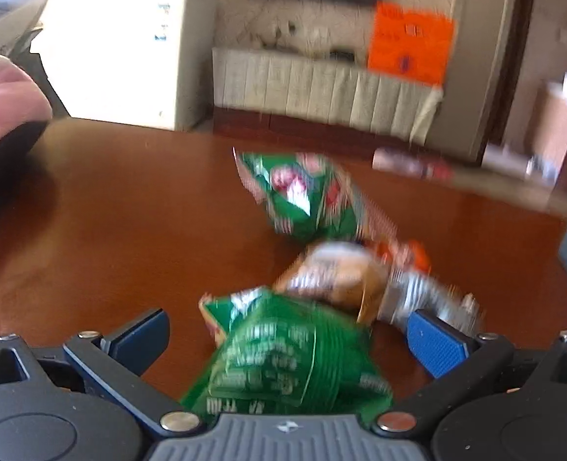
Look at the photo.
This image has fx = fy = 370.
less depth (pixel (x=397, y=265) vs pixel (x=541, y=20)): pixel (x=397, y=265)
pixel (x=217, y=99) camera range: 1.88 m
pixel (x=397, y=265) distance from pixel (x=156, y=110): 1.74 m
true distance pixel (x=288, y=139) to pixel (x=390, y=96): 0.59 m
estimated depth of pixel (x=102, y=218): 0.32 m
